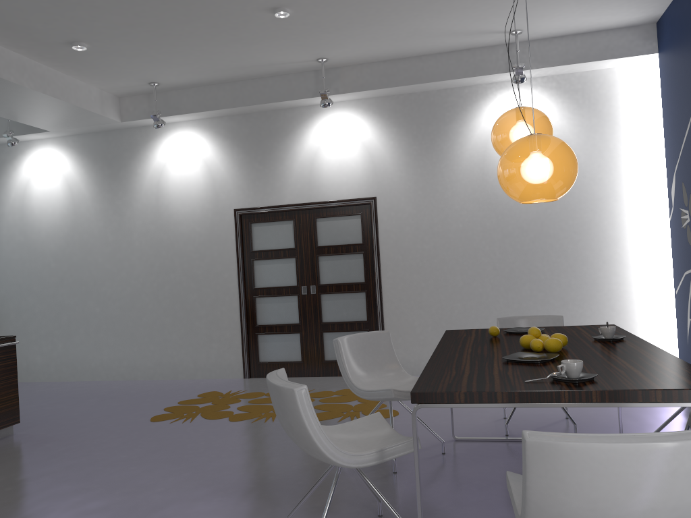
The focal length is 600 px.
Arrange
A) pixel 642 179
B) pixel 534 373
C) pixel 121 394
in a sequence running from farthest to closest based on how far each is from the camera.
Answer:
pixel 121 394
pixel 642 179
pixel 534 373

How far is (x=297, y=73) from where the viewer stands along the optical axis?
267 inches

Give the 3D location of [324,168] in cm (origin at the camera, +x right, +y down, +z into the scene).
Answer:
(-24, -106, 701)

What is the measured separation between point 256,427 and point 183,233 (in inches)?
129

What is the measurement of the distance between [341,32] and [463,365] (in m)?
3.94

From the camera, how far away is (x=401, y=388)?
3.94m

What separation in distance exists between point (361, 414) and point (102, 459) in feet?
6.80

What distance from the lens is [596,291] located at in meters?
6.33

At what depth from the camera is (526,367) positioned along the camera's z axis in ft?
8.76

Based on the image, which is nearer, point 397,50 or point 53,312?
point 397,50

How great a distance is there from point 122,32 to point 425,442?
14.3 feet

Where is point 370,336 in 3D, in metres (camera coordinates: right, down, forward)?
(0.18, 0.55, 4.26)

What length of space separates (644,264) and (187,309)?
17.2ft

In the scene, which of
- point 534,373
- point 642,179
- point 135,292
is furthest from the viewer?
point 135,292

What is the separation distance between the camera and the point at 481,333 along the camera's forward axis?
3.97m

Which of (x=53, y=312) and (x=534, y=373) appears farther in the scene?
(x=53, y=312)

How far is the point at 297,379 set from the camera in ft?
22.9

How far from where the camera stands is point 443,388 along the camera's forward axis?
232cm

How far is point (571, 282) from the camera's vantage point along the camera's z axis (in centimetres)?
639

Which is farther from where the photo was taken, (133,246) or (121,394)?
(133,246)

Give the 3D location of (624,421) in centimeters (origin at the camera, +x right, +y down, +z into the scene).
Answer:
(208, 121, 446)

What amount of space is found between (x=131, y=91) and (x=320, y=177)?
96.7 inches

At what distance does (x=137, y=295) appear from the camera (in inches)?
299
